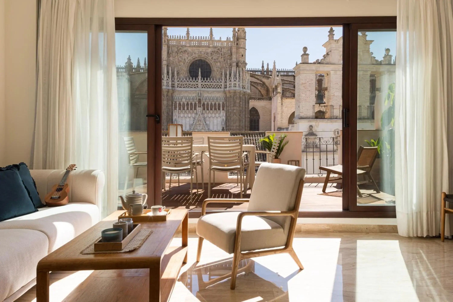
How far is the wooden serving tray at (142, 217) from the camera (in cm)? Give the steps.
Opposite edges: (118, 216), (169, 214)
True span ≈ 33.9 cm
Apparent span = sqrt((169 - 118)^2 + (216 - 214)^2) = 51 px
Focal length ≈ 340 px
Depth = focal length * true span / apparent span = 340 * 33.9 / 51 = 226.0 cm
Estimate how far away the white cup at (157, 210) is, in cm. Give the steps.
Opposite edges: (150, 207), (164, 207)
True span ≈ 9.5 cm
Apparent span = 164 - 150 = 14 px
Depth = focal length * true span / apparent span = 340 * 9.5 / 14 = 230.7 cm
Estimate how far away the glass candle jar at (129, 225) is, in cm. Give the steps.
Opposite edges: (119, 218), (130, 232)
True span ≈ 9.6 cm
Apparent span = sqrt((130 - 119)^2 + (232 - 218)^2) = 18 px
Depth = focal length * true span / apparent span = 340 * 9.6 / 18 = 181.3 cm
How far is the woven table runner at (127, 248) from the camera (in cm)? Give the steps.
Opposite edges: (80, 252), (152, 233)
True span ≈ 36.8 cm
Apparent span = sqrt((152 - 80)^2 + (252 - 233)^2) = 74 px
Depth = focal length * true span / apparent span = 340 * 36.8 / 74 = 169.1 cm
